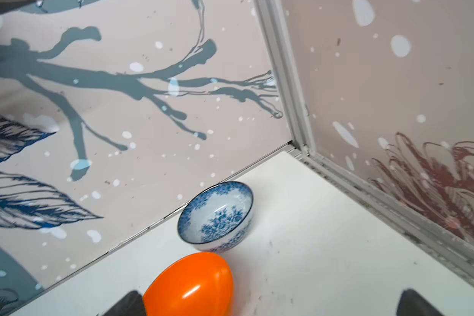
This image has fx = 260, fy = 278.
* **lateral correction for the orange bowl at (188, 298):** left by 10.1 cm
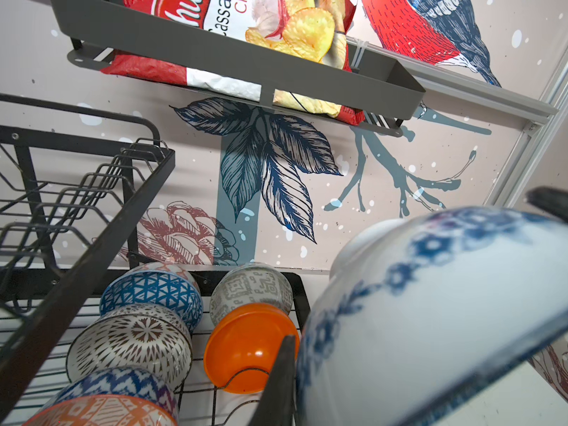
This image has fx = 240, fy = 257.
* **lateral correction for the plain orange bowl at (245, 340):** left by 7.4 cm
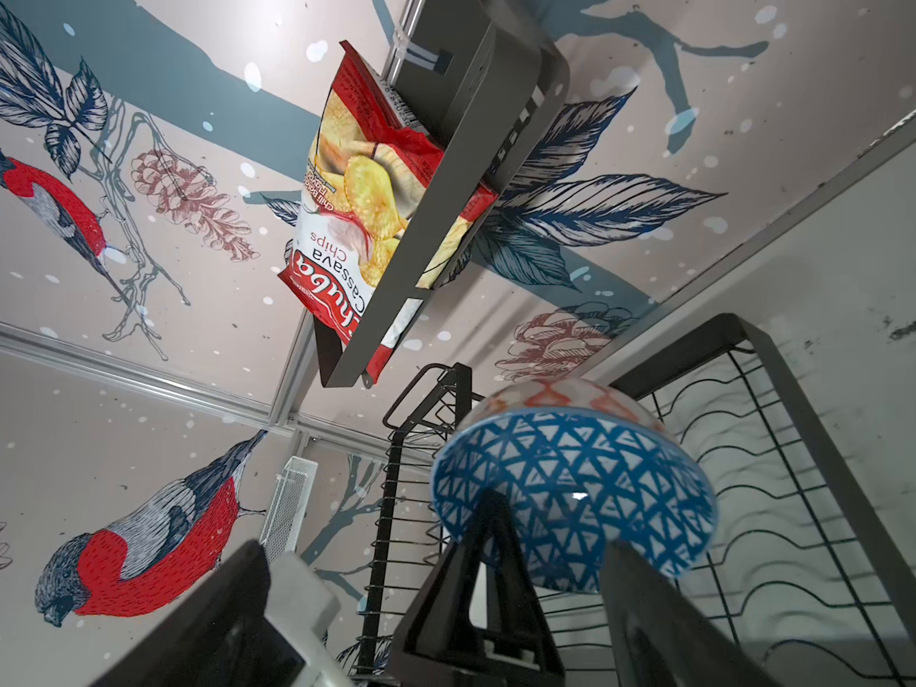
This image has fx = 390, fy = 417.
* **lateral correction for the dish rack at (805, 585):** right by 28.6 cm
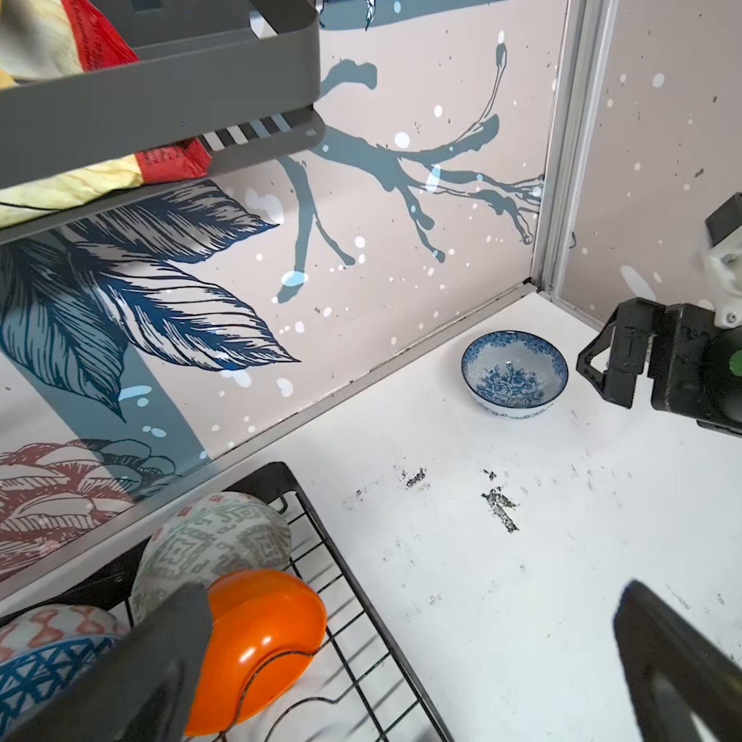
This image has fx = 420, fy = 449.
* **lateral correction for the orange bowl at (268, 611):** left by 9.9 cm
